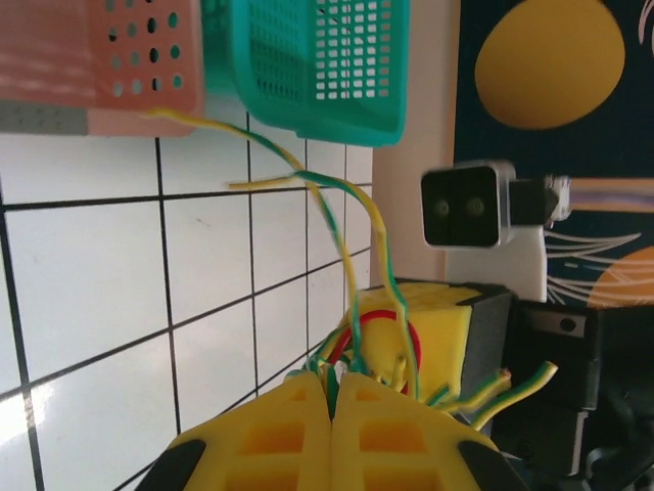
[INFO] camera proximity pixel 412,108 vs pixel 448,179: Pixel 448,179
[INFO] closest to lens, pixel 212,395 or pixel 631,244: Pixel 212,395
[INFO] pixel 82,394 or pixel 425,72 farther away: Pixel 425,72
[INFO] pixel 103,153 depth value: 9.9 inches
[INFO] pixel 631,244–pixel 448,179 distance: 18.8 inches
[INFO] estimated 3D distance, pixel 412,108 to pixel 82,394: 22.6 inches
